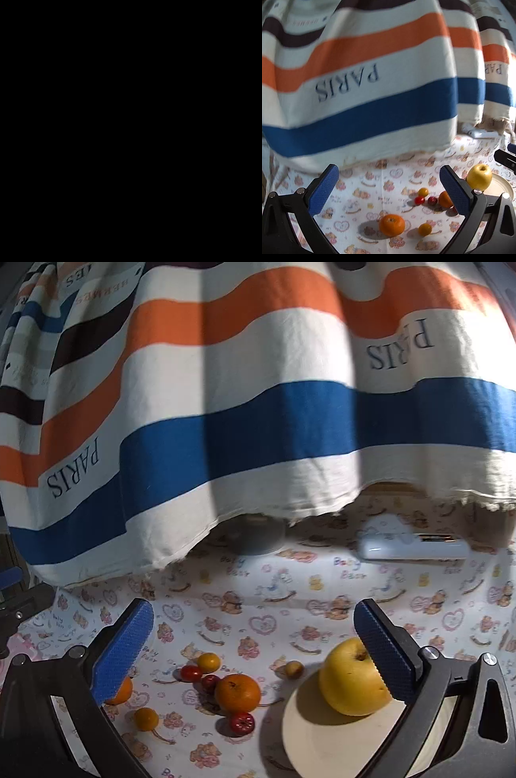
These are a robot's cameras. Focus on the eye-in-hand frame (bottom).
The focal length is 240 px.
**Question:** Does point [182, 613] appear deeper in the image than the shallow beige ceramic plate at [313, 734]?
**Answer:** yep

**Question:** Would point [364, 662] be more than 13cm from the camera in this shot?
**Answer:** yep

**Question:** If you stretched a string from point [411, 551] straight to the shallow beige ceramic plate at [313, 734], how long would it be?
**Answer:** about 21.5cm

**Question:** What's the range from the camera to point [57, 501]?
**Answer:** about 26.9cm

**Question:** Along the viewing direction, how far away is point [298, 542]?
**Answer:** about 31.6cm

